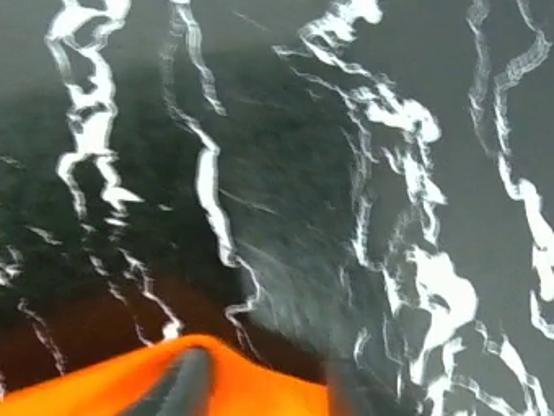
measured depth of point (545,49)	30.0 centimetres.
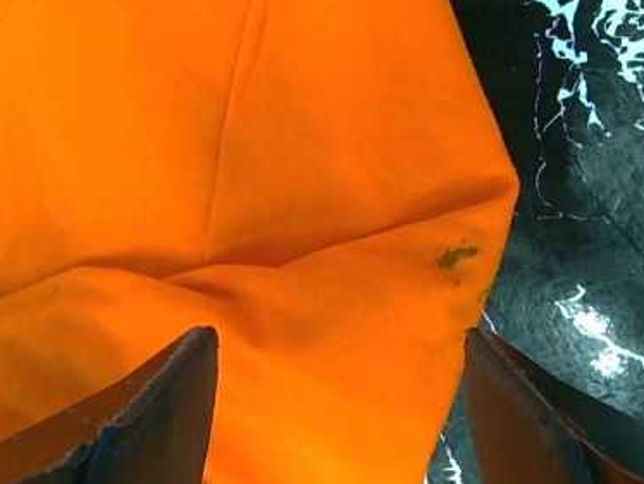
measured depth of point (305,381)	21.6 centimetres.
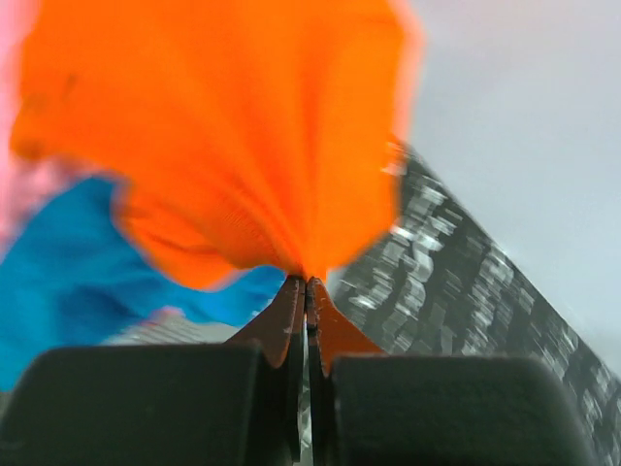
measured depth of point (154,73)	17.6 centimetres.
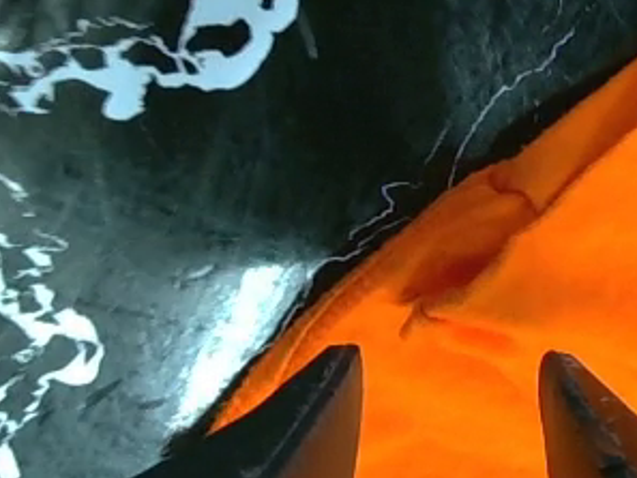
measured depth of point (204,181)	16.4 centimetres.
